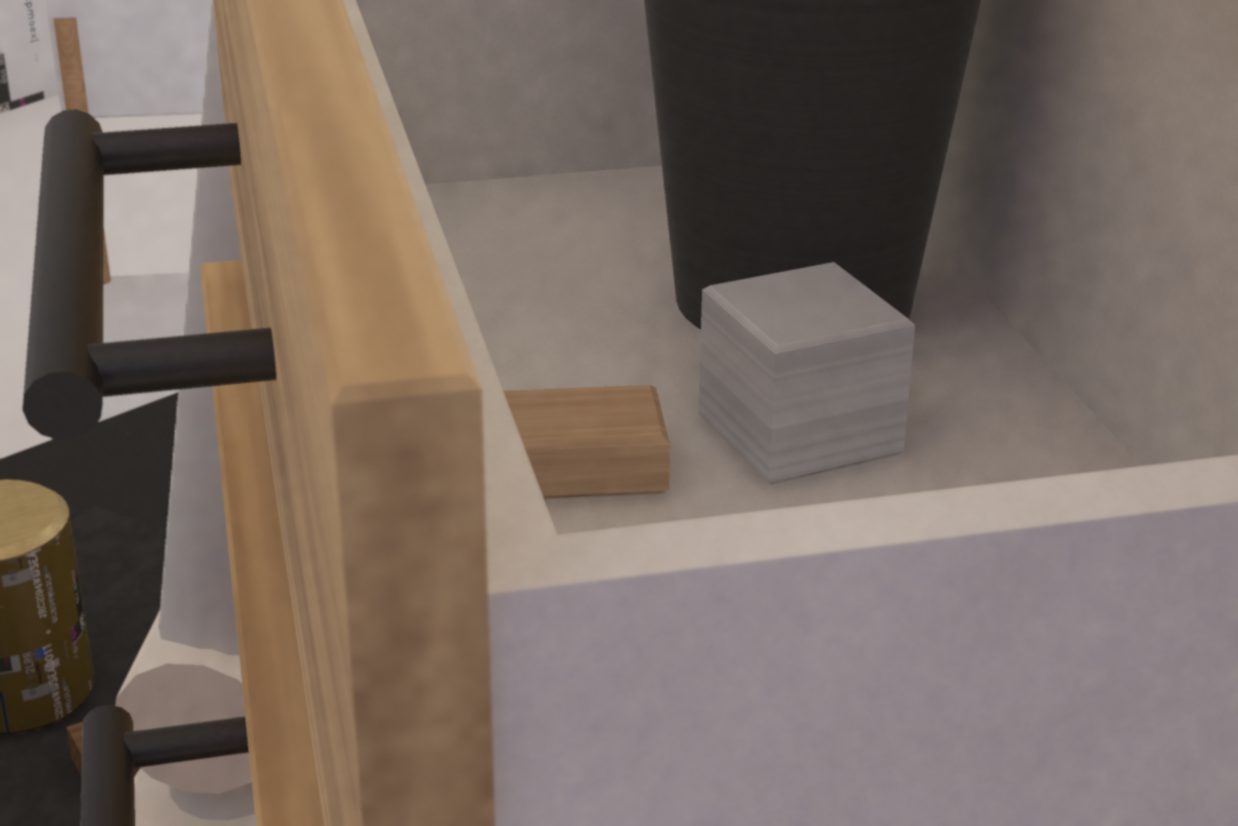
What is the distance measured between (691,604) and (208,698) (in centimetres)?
67.8

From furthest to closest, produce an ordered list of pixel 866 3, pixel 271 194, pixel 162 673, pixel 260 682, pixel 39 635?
pixel 39 635, pixel 162 673, pixel 866 3, pixel 260 682, pixel 271 194

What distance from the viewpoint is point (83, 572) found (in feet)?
3.614

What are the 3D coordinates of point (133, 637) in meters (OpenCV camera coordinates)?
(-0.262, 0.122, 1.046)

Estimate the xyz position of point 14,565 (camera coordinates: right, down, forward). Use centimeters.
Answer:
(-28.9, 7.3, 92.4)

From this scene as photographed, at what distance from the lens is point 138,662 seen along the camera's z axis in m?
0.831

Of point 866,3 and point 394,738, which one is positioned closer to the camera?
point 394,738

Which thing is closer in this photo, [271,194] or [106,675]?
[271,194]

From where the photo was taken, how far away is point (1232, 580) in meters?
0.186

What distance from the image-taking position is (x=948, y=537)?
17.6cm

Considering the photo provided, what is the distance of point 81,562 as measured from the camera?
1.110 meters

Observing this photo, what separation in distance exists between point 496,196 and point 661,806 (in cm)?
32.0

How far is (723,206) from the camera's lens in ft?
1.308

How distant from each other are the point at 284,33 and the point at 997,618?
111 millimetres

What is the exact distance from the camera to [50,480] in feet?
3.918

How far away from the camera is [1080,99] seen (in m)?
0.382

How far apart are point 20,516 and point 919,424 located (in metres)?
0.663
